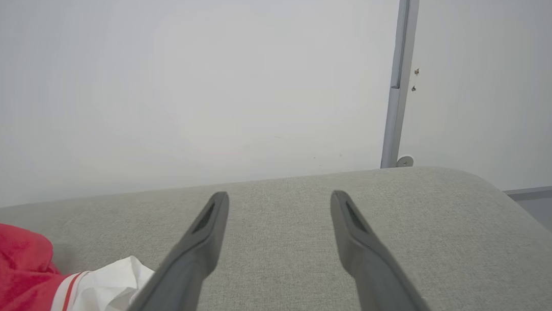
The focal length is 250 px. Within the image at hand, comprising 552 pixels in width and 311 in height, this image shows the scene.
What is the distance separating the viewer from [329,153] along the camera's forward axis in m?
0.610

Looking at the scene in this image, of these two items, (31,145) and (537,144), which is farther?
(537,144)

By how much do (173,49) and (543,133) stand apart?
961 mm

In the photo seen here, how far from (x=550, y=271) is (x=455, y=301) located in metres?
0.126

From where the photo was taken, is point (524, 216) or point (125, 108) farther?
point (125, 108)

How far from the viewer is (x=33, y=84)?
493mm

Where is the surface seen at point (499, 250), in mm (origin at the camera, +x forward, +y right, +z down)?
(291, 263, 112)

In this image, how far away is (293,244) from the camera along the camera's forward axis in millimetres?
317

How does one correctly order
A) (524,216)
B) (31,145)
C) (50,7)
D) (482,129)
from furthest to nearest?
(482,129), (31,145), (50,7), (524,216)

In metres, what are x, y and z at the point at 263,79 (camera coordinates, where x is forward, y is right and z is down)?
(0.516, -0.026, -0.155)

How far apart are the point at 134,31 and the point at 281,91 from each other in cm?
30.0

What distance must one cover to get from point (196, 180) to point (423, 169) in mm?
500

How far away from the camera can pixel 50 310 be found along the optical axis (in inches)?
9.07

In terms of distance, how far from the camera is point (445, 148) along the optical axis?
2.242ft

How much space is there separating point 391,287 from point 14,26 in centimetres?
69.6

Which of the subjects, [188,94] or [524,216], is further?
[188,94]

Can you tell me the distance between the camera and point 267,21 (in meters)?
0.464

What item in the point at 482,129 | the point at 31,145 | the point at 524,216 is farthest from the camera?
the point at 482,129

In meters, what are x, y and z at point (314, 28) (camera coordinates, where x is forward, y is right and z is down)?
(0.474, 0.073, -0.239)

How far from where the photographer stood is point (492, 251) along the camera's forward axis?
0.290 metres

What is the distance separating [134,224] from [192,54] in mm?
322

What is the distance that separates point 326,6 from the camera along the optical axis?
45.7 cm

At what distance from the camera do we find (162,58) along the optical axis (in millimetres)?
485
